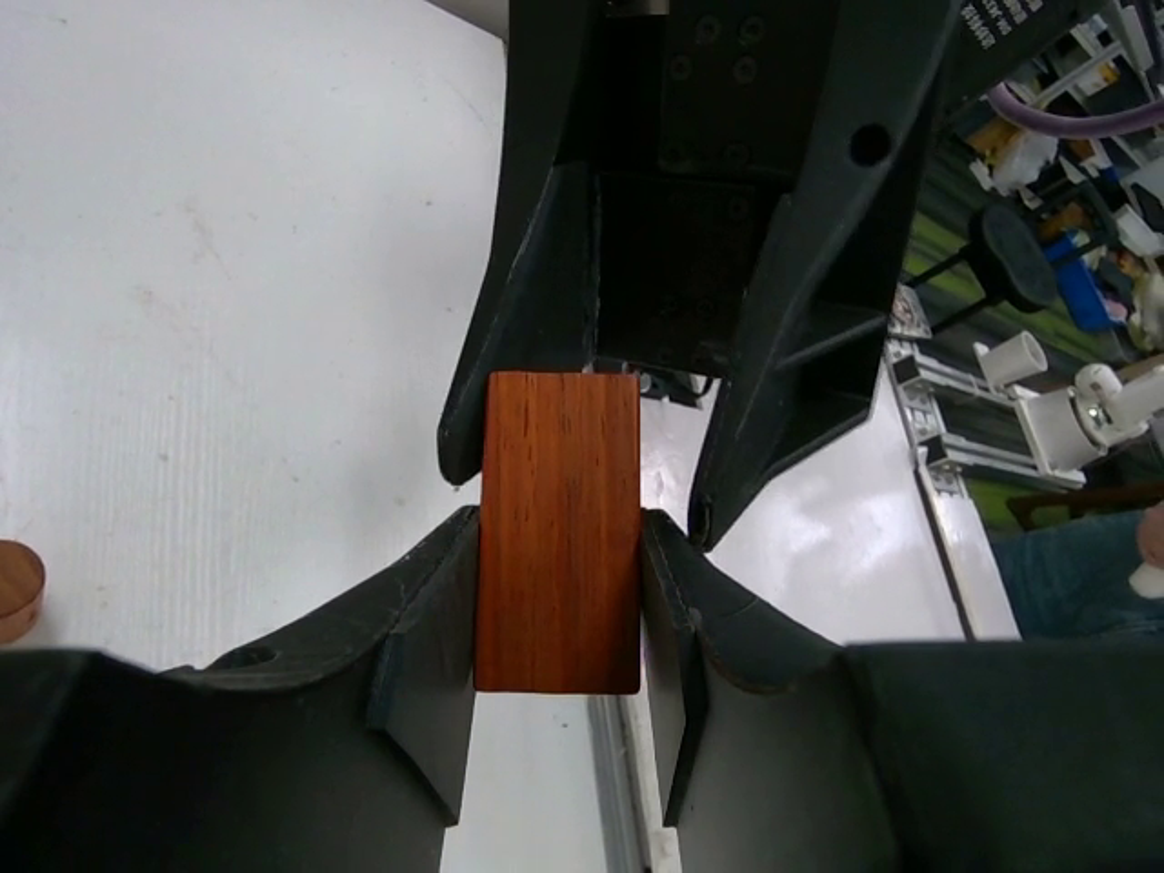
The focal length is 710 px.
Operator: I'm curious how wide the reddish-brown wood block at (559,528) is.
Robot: 2.9 centimetres
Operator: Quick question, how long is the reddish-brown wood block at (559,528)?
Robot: 5.8 centimetres
